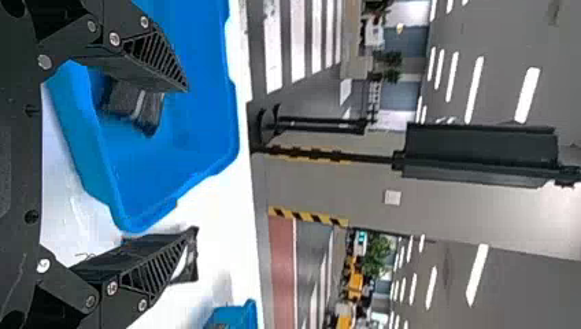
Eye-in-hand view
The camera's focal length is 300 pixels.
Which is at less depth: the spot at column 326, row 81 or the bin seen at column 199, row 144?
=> The bin seen at column 199, row 144 is closest.
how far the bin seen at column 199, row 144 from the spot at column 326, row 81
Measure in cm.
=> Around 496.2cm.
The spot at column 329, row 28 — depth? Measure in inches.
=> Maybe 180.2in.
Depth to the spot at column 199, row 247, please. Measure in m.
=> It's roughly 0.529m from the lens.
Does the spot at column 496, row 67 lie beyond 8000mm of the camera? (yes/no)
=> no
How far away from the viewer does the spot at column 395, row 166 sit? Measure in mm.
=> Depth: 1641mm.
